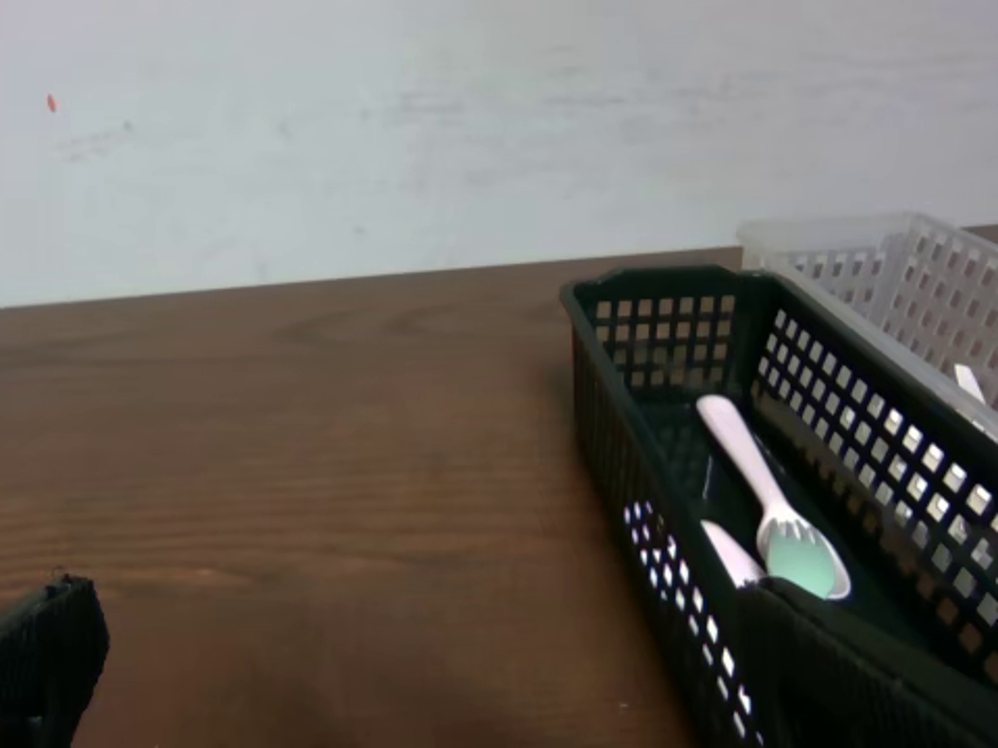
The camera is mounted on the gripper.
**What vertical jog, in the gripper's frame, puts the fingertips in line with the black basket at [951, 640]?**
0.132 m down

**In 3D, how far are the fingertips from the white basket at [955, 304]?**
about 0.438 m

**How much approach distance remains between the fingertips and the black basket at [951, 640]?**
about 0.115 m

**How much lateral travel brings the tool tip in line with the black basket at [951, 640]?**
0.209 m right

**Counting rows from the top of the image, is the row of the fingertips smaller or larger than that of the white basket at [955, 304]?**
larger

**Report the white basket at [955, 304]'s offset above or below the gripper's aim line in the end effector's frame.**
0.061 m down

